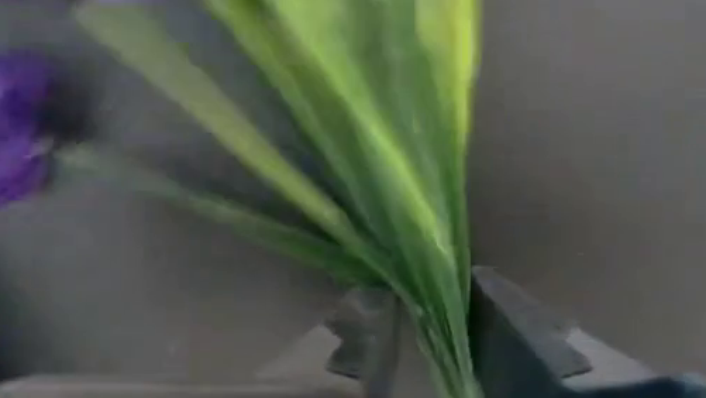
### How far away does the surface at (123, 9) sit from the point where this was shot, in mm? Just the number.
96

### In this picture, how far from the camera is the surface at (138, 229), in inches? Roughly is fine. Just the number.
4

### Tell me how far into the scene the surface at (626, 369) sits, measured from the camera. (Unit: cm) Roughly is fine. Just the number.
6

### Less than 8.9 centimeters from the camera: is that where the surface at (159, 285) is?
No

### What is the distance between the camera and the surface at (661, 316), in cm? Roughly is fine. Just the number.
11

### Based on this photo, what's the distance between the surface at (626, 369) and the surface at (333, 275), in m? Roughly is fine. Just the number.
0.07

